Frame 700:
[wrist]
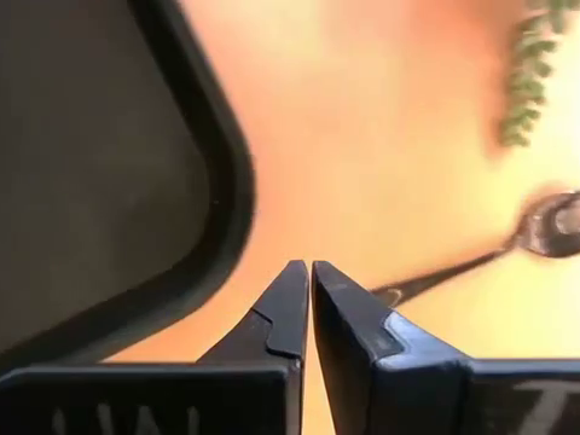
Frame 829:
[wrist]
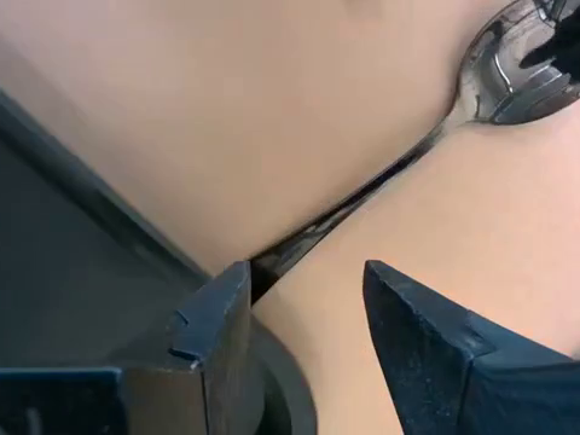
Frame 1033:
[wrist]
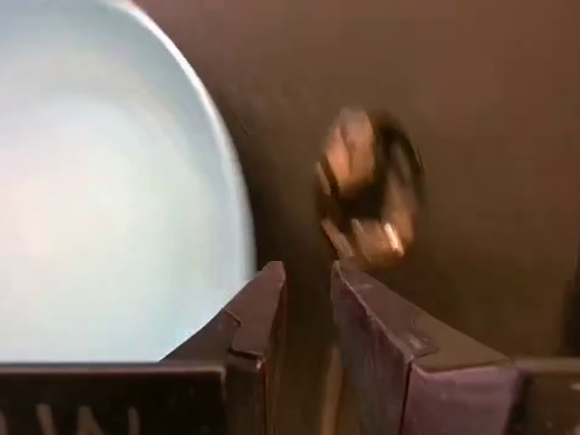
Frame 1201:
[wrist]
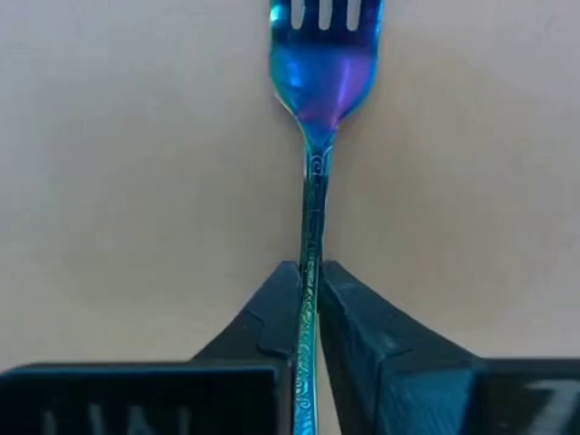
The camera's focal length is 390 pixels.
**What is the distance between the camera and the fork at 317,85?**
Around 0.093 meters

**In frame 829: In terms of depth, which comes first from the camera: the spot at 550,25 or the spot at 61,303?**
The spot at 550,25

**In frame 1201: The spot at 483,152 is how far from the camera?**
Around 0.107 meters

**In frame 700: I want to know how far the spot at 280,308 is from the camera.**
Around 0.076 meters

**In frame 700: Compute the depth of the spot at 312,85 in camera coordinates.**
Around 0.210 meters

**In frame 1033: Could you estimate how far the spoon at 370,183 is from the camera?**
Around 0.164 meters

